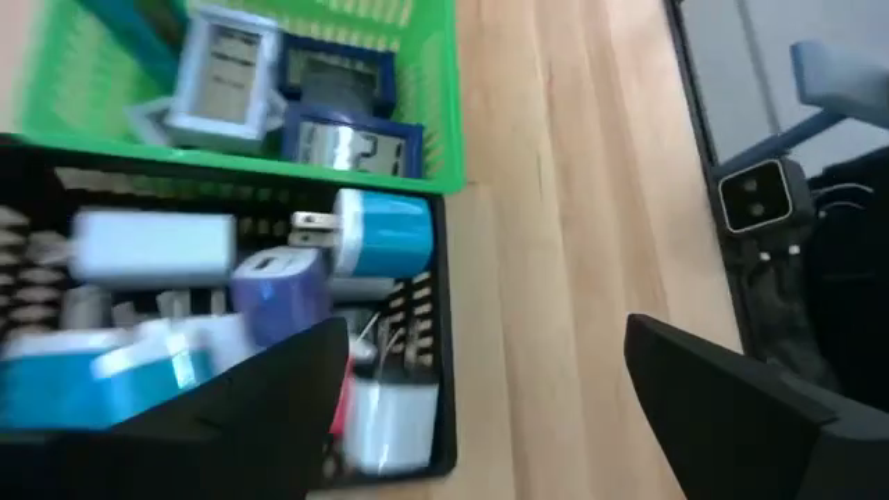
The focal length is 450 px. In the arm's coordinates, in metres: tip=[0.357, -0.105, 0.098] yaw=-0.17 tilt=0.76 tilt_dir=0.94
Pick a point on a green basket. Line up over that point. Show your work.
Green basket: at (85, 81)
Where the gripper would land: (408, 356)
Error right in the image ≈ -0.122 m
Error up in the image ≈ 0.096 m
Image right, in the arm's axes = (cos(yaw), sin(yaw)) = (cos(-0.17), sin(-0.17)) = (0.986, -0.169)
Image up, in the arm's axes = (-sin(yaw), cos(yaw)) = (0.169, 0.986)
Move = error right * image right + error up * image up = -0.122 * (0.986, -0.169) + 0.096 * (0.169, 0.986) = (-0.104, 0.115) m
New position = tip + move = (0.357, -0.105) + (-0.104, 0.115) = (0.253, 0.010) m
Length of the move = sqrt((-0.104)^2 + 0.115^2) = 0.155 m
Lined up already (within 0.02 m)? 0.155 >= 0.02, so no
